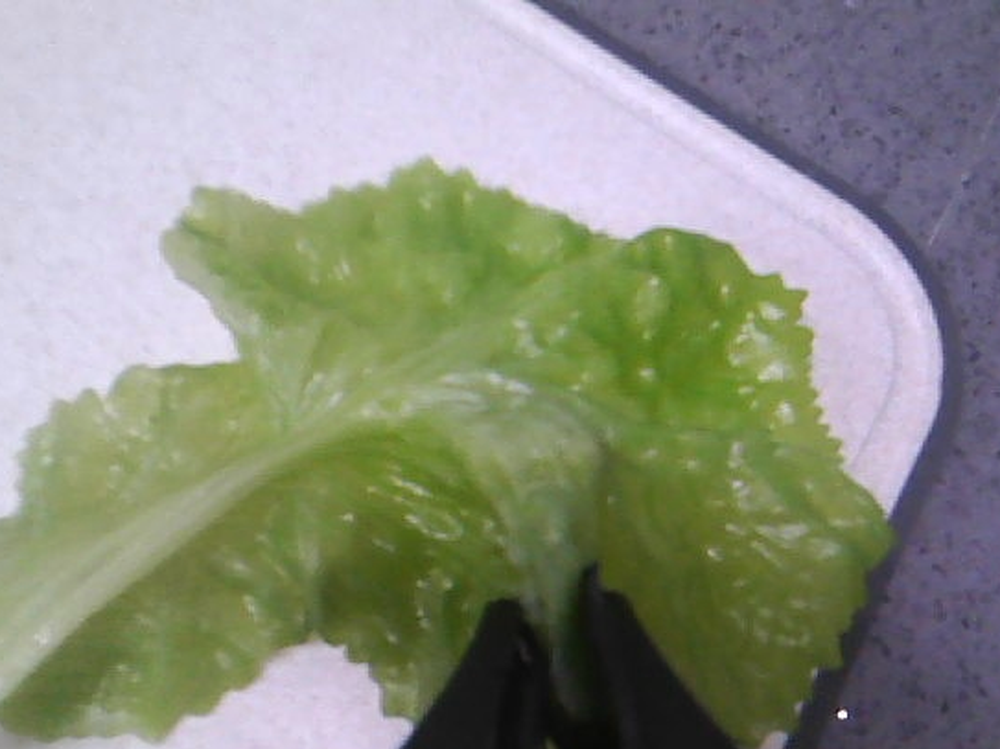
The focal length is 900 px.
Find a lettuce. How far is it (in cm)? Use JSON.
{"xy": [485, 396], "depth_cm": 14.1}
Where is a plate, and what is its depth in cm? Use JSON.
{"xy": [109, 105], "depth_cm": 18.2}
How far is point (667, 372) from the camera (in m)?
0.159
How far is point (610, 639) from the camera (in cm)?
9.8
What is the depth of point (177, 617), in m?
0.142
